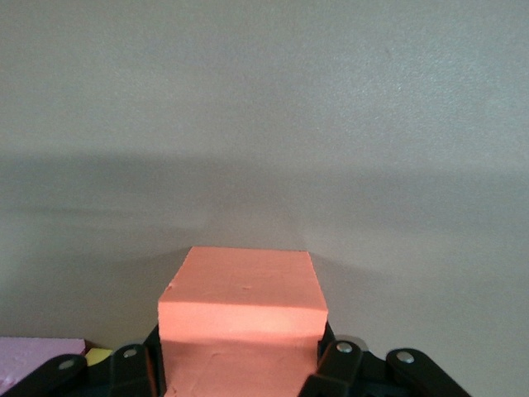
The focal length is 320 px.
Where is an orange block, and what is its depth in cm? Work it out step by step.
Location: (243, 312)
Edge pixels: (159, 322), (325, 322)
Size in the image = 325 - 159 = 166 px
Actual size ≈ 6.0 cm
Depth = focal length × actual size / size in the image = 320 × 6.0 / 166 = 11.6 cm
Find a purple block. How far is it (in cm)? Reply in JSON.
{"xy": [22, 355], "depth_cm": 16.9}
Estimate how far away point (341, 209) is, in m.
0.167
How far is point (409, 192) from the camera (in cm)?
16.5
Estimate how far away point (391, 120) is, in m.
0.158
